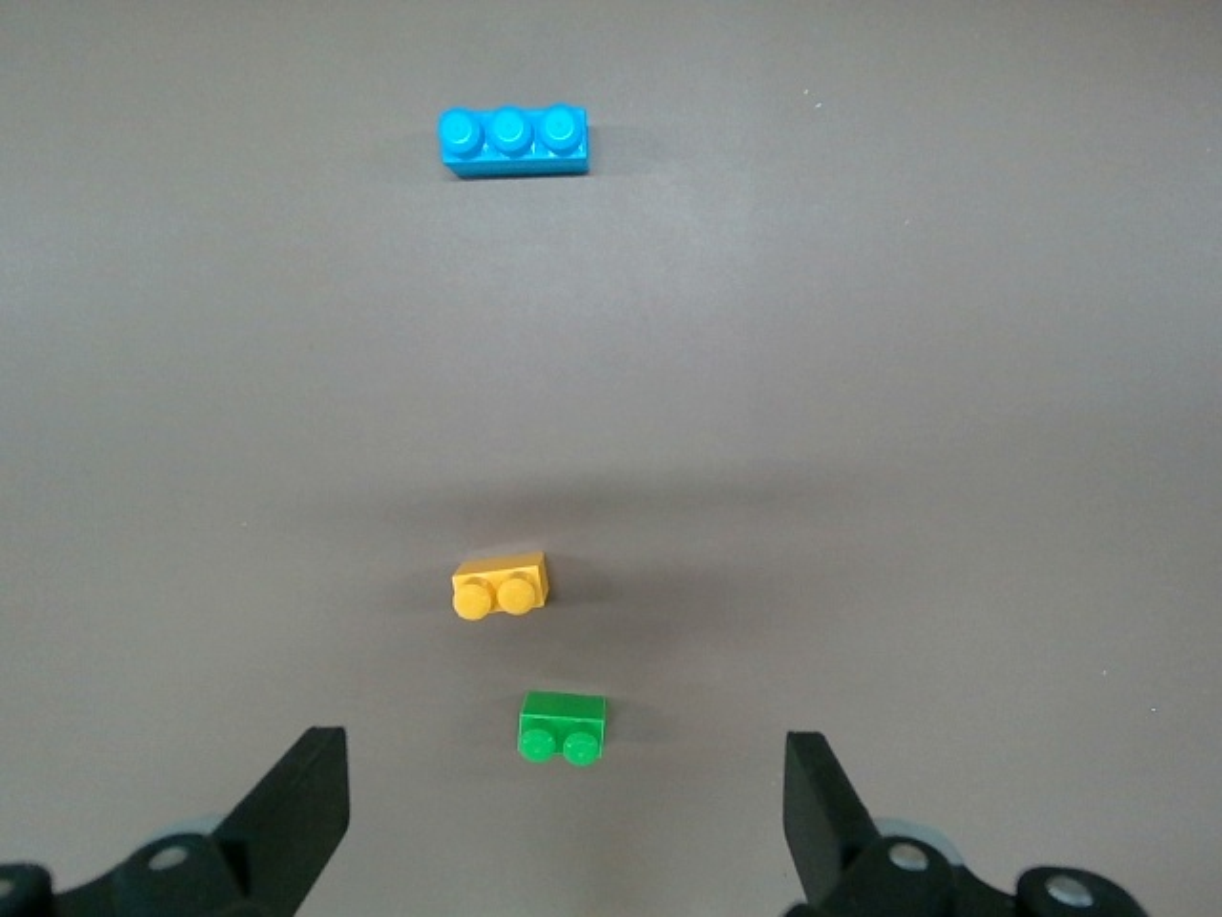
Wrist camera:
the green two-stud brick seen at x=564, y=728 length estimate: 2.5 inches.
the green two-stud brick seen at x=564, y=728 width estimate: 1.7 inches.
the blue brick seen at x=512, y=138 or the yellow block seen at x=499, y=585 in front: The blue brick.
